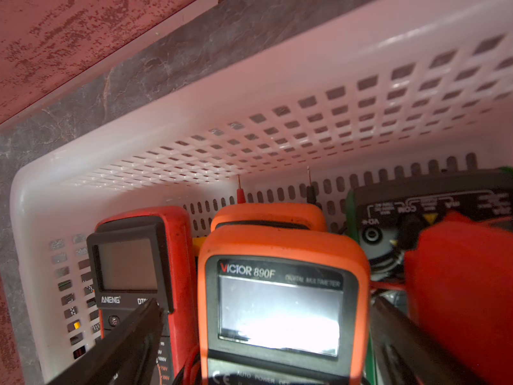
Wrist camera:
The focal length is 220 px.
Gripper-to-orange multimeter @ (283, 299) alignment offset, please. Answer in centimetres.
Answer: 0.9 cm right, then 0.9 cm up
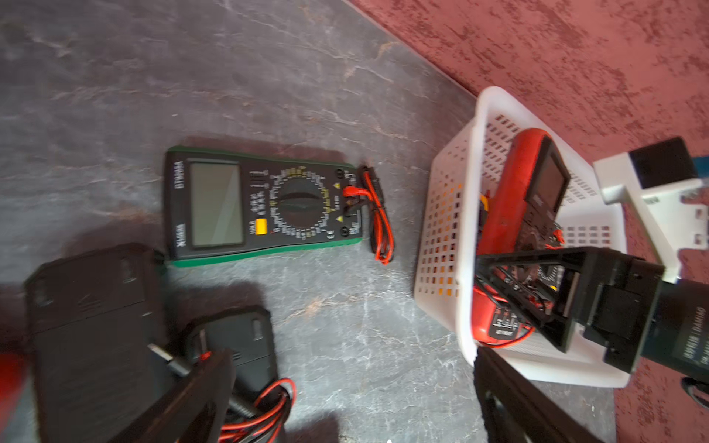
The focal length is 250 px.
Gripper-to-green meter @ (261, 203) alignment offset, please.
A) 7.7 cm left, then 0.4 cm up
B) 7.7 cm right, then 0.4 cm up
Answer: A
